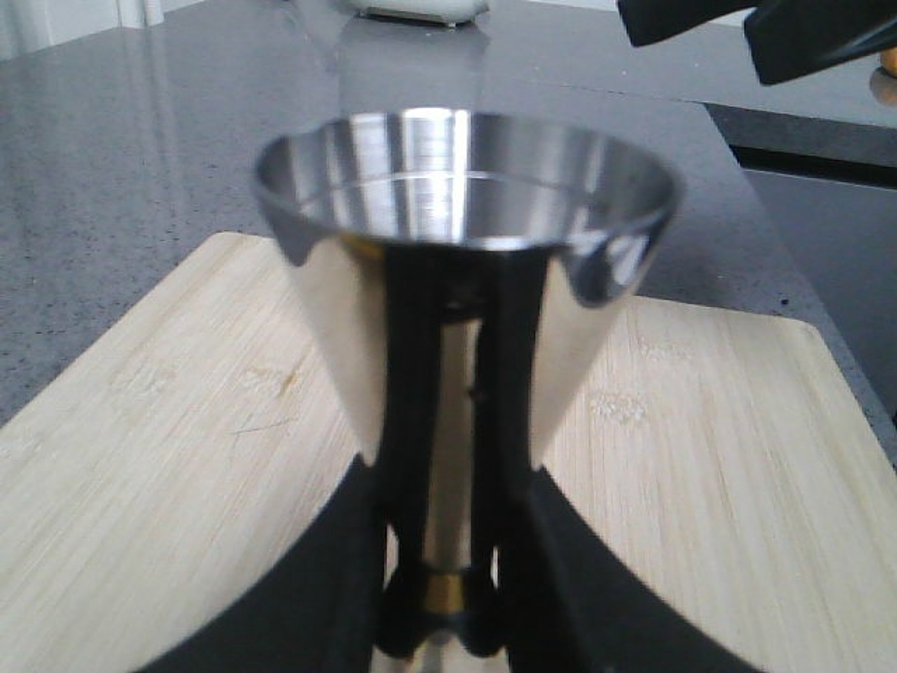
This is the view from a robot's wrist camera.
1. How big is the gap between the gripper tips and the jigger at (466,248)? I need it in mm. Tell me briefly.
The jigger at (466,248) lies roughly 69 mm from the fingertips.
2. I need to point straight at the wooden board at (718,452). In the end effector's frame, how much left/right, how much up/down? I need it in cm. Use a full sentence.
Move the gripper 9.1 cm to the right and 5.3 cm down.
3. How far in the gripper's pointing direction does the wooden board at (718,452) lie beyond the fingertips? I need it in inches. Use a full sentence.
The fingertips would draw level with the wooden board at (718,452) after a forward move of 3.9 in.
